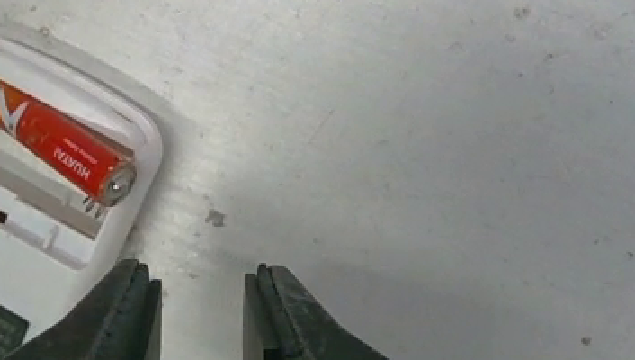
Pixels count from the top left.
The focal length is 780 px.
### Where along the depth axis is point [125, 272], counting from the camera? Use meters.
0.13 m

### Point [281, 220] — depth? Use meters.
0.17 m

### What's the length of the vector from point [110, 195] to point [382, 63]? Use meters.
0.06 m

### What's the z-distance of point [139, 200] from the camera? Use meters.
0.17 m

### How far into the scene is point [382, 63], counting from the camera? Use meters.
0.16 m

